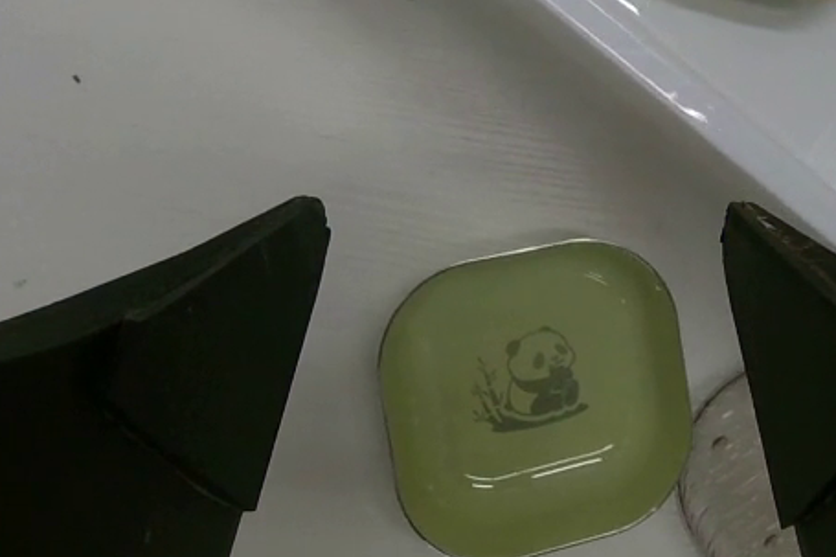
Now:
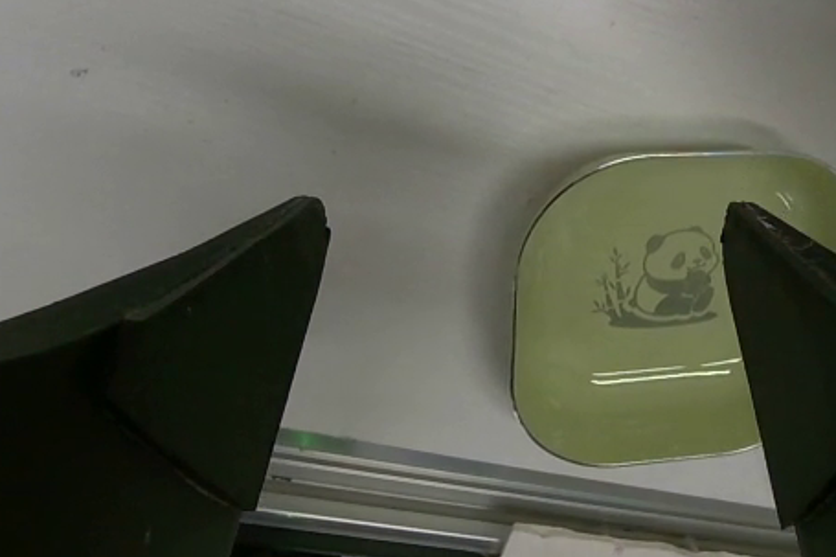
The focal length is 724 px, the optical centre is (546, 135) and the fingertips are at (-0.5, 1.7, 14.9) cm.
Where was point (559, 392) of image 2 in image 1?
[451, 497]
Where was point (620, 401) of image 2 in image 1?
[511, 502]
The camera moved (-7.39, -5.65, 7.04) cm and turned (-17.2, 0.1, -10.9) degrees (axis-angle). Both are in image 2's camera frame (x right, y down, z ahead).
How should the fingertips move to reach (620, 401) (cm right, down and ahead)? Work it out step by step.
In image 1: (511, 502)
Lens distortion: small
Corrected for the turn = (511, 502) rotated by (17.2, -0.1, 10.9) degrees = (470, 248)
Shift in y = 248 - 401 = -153 px
Pixels from centre = 248 - 135 = 113 px
Depth = (focal length * move down - pixels from centre * move ahead) / shift = (724 * (-5.65) - 113 * 7.04) / (-153) = (-4090.6 - 795.52) / (-153) = -4886.12 / (-153) = 31.9 cm
Right of the camera = (x - centre x) * depth / focal length = (620 - 546) * 31.9 / 724 = 3.3 cm
Down from the camera = (y - centre y) * depth / focal length = (401 - 135) * 31.9 / 724 = 11.7 cm
Offset = (right, down, depth) - fingertips = (3.3, 11.7, 31.9) - (-0.5, 1.7, 14.9) = (3.8, 10.0, 17.0) cm
Between the fingers? no
